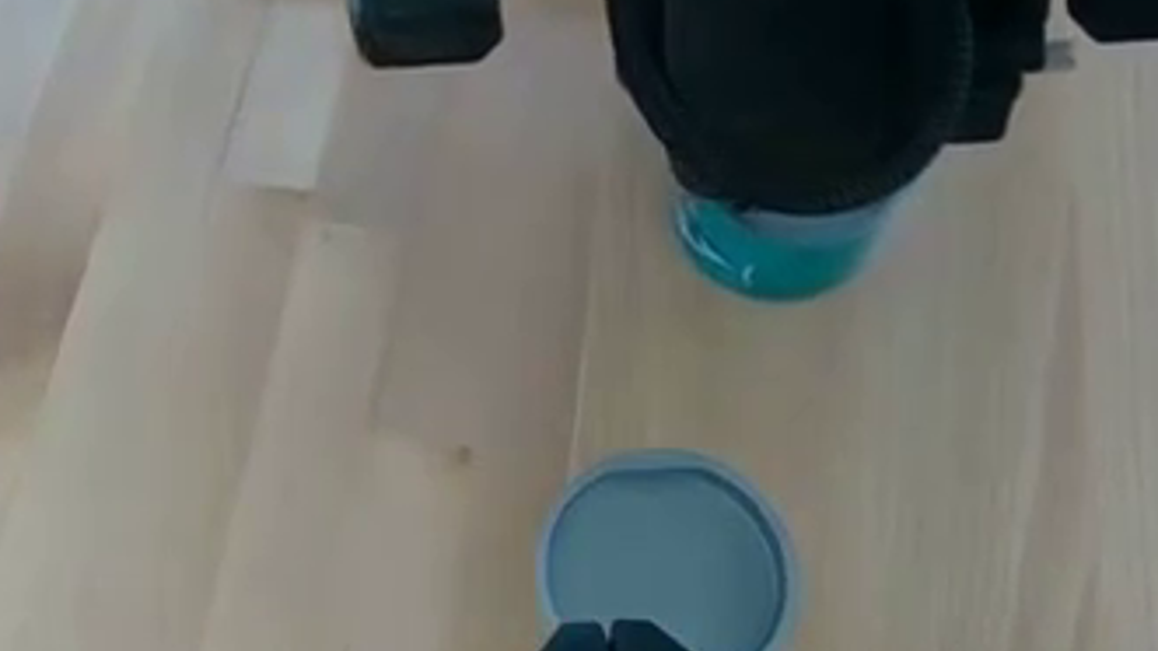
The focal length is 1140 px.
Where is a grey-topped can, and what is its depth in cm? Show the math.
Position in the image: (666, 561)
Edges: (554, 513), (800, 594)
Apparent size = √((800 − 554)² + (594 − 513)²) = 259 px
Physical size ≈ 6.4 cm
Distance from the camera = focal length × physical size ÷ apparent size = 1140 × 6.4 ÷ 259 = 28.2 cm
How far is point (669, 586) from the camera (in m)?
0.284
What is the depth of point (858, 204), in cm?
21.0
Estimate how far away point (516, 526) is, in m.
0.471
